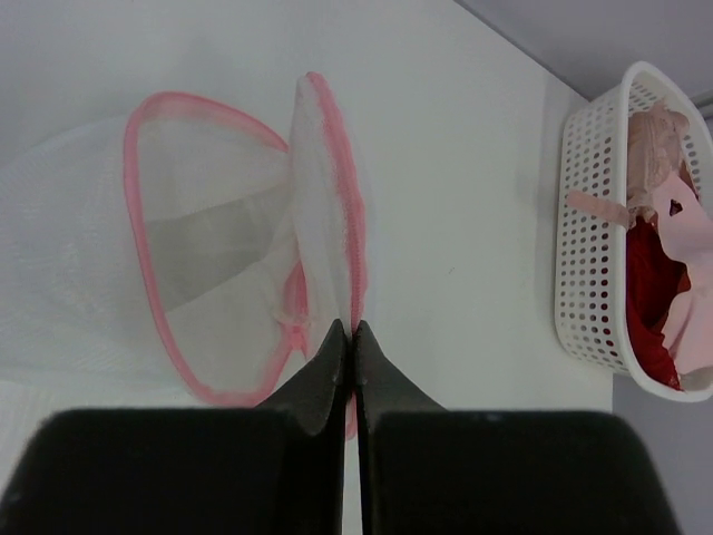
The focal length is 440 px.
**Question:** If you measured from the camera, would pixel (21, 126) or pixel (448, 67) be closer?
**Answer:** Comparing pixel (21, 126) with pixel (448, 67), the nearer to the camera is pixel (21, 126).

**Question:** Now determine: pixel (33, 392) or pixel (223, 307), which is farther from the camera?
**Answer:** Depth comparison of pixel (33, 392) and pixel (223, 307): the farther is pixel (223, 307).

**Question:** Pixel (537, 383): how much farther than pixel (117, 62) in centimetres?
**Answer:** Pixel (537, 383) sits deeper in the scene than pixel (117, 62), by 18.4 cm.

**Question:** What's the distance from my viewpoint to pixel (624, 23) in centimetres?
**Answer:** Pixel (624, 23) appears at a camera distance of 46.9 cm.

